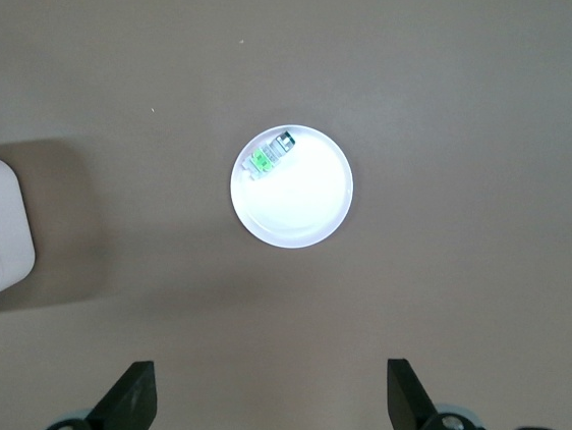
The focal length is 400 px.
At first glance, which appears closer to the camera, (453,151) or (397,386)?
(397,386)

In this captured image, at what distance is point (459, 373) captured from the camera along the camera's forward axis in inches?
25.28

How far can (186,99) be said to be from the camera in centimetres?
60.0

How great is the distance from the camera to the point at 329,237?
62.1cm

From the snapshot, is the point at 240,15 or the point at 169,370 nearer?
the point at 240,15

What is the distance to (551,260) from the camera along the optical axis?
0.618 m

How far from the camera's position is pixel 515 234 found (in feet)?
2.016

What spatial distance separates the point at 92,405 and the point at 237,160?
1.570 ft

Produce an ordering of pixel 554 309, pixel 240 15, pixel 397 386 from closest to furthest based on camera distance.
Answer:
pixel 397 386 → pixel 240 15 → pixel 554 309

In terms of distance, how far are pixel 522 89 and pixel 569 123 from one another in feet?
0.304

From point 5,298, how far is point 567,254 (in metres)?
0.910

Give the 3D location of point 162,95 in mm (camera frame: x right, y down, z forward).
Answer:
(-186, -180, 600)

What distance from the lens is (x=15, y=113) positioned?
606 mm

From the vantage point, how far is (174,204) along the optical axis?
61.9 centimetres

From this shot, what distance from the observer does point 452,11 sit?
1.900 ft

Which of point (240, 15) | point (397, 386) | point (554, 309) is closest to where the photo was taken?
point (397, 386)

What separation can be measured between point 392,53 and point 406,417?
571mm

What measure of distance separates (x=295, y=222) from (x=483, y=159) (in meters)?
0.309

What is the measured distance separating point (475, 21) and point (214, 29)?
38.9 cm

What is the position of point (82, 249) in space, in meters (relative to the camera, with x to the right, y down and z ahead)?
(-0.322, 0.054, 0.629)

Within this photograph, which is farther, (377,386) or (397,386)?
(377,386)

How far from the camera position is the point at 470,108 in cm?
59.4

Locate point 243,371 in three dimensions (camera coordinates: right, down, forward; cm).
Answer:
(-7.0, 25.9, 64.8)
